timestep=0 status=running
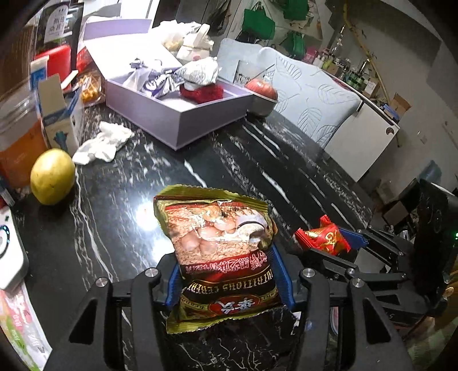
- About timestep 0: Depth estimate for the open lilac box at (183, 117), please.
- 7.8 inches.
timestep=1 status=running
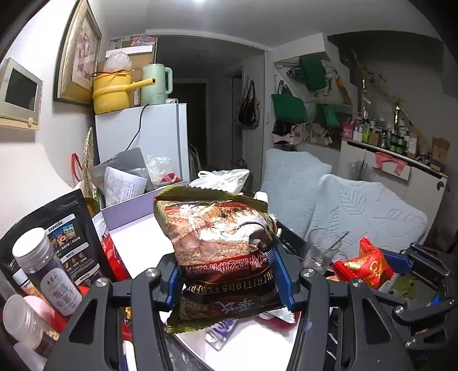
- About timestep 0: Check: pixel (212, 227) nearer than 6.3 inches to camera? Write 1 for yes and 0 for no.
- 1
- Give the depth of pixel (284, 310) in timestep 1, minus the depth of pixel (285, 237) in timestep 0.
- 1.9 inches.
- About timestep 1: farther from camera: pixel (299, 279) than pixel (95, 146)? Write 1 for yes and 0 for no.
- 0
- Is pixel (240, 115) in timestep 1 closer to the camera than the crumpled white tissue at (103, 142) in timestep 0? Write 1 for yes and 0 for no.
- 0
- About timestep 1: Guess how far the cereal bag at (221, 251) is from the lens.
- 3.0 inches.
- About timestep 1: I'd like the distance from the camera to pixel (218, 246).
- 3.1 inches.
